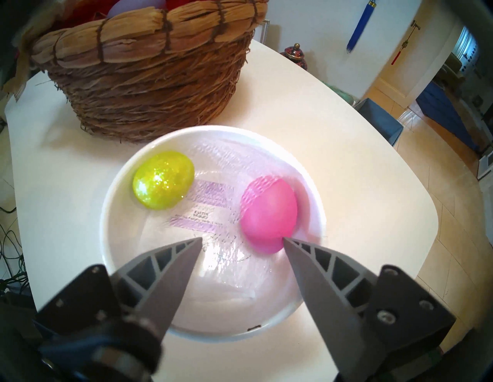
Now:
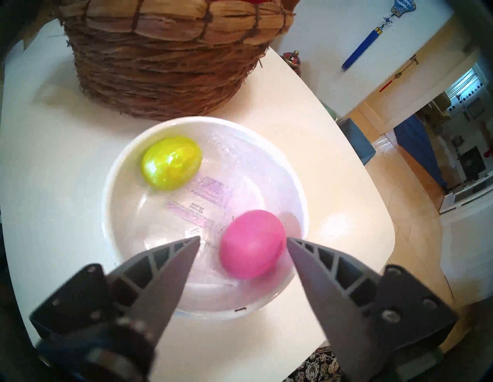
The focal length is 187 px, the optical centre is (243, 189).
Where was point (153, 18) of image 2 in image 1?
[114, 43]
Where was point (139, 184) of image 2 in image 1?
[137, 206]
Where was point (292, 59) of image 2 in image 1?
[294, 52]
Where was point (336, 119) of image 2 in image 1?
[353, 103]
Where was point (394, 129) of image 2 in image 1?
[417, 100]
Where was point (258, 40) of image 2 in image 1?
[232, 35]
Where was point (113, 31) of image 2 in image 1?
[85, 66]
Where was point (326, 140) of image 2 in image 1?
[340, 123]
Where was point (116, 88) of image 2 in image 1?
[108, 119]
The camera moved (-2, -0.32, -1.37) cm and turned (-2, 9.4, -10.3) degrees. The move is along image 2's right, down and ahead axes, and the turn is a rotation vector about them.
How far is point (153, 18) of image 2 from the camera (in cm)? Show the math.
In image 1: (114, 43)
Lens distortion: too large to triangulate
Depth ≈ 8.6 cm
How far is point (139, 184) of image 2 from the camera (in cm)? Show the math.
In image 1: (137, 206)
Lens distortion: small
Corrected for the turn = (137, 206) rotated by (2, -9.4, 10.3) degrees = (91, 177)
Parallax in x = 91 - 139 = -48 px
Pixels from centre = 91 - 243 = -152 px
Depth = (focal length * move right - pixels from centre * move ahead) / parallax = (187 * (-2) - (-152) * (-1.37)) / (-48) = (-374 - 208.24) / (-48) = -582.24 / (-48) = 12.1 cm
